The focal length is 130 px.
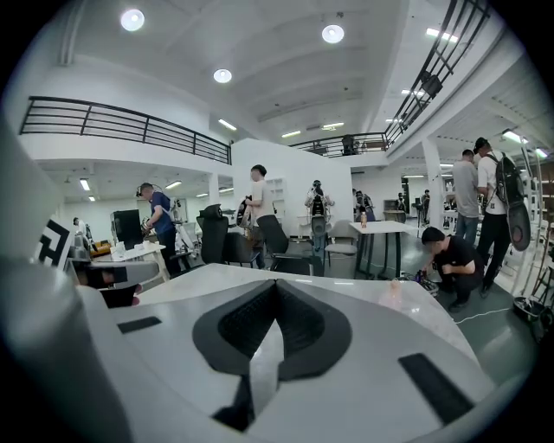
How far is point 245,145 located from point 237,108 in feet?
8.491

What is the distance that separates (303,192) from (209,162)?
318.8cm

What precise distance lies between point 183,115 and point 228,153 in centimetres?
217.0

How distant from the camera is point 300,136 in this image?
6.717 meters

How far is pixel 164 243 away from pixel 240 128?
600.4 cm

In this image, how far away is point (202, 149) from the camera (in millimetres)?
3802

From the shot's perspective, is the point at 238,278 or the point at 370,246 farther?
the point at 370,246

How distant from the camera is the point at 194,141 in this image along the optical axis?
3343 millimetres

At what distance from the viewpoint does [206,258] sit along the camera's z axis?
50.12 inches

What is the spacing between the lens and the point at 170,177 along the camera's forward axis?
3791 millimetres

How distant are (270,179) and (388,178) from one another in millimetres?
4543

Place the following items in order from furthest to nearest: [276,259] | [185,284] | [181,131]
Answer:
[181,131], [276,259], [185,284]

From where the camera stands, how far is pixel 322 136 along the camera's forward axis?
627.5 centimetres

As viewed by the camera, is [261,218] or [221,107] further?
[221,107]

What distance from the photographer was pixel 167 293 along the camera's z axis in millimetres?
441

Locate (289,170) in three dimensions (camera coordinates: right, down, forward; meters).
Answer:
(0.324, -1.437, 3.629)

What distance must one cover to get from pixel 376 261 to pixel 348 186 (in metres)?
1.983

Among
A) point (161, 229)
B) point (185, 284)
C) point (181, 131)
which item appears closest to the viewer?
point (185, 284)

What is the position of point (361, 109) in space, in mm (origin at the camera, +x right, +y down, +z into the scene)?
(3836, -5103, 4350)

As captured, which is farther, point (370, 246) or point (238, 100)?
point (238, 100)

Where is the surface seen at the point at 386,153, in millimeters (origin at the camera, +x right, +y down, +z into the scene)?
(3591, -2201, 3333)

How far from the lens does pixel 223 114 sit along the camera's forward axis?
4.321m

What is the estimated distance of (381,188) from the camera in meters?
4.278
